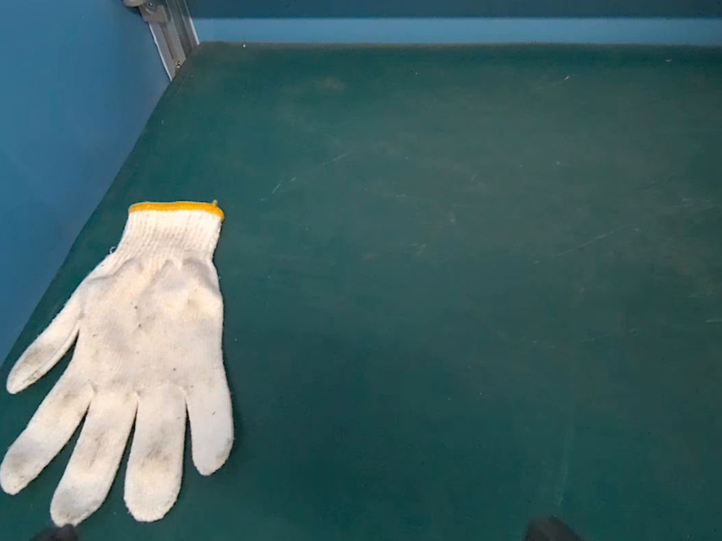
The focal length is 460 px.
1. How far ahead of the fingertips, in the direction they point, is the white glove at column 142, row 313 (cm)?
approximately 18 cm
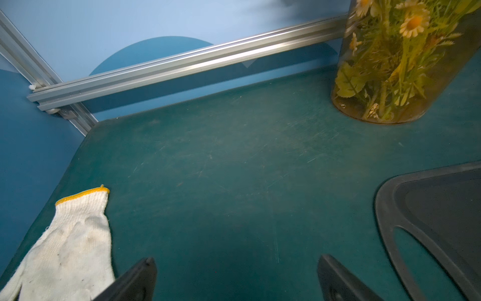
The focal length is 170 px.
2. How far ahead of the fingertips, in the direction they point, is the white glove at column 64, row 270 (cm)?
approximately 5 cm
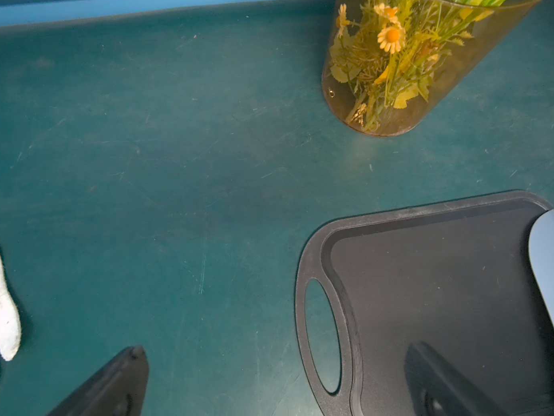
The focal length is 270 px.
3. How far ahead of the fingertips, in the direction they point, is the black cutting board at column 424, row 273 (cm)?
approximately 15 cm
